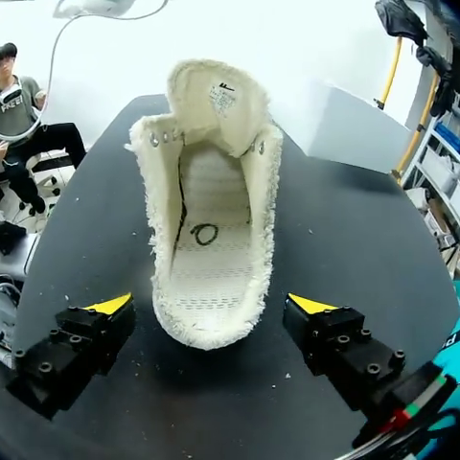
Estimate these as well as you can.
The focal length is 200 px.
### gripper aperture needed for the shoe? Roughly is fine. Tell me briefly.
3 inches wide.

